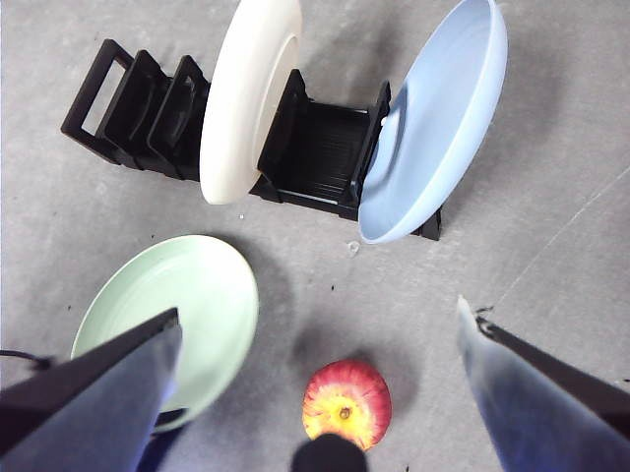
the apple at (346,395) vertical displacement from fingertip boresight, wrist camera: Down by 16.2 centimeters
jaw tips to the green plate at (195,274) forward along the tool axis: 30.3 centimeters
fingertip plane to the apple at (346,395): 15.2 centimeters
